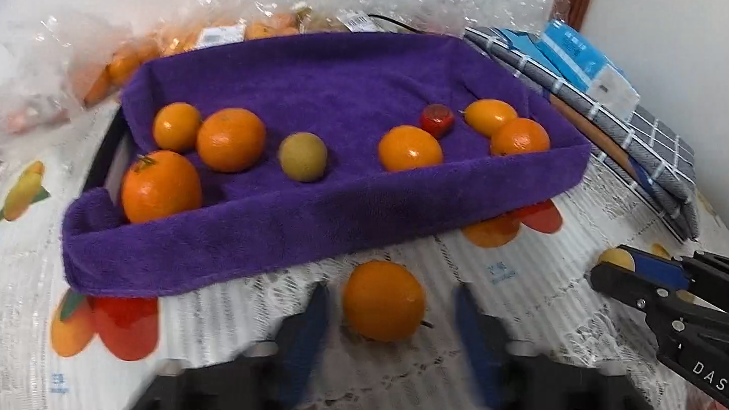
the purple towel located at (344, 88) is the destination; in depth from the camera, the orange located at (383, 298) goes farther
As the camera sees it, getting the yellow-green fruit located at (301, 154) to the orange located at (383, 298) takes a move of 0.04 meters right, 0.06 meters down and 0.05 meters back.
Vertical direction in the photo, the orange located at (383, 298) to the purple towel located at (344, 88): up.
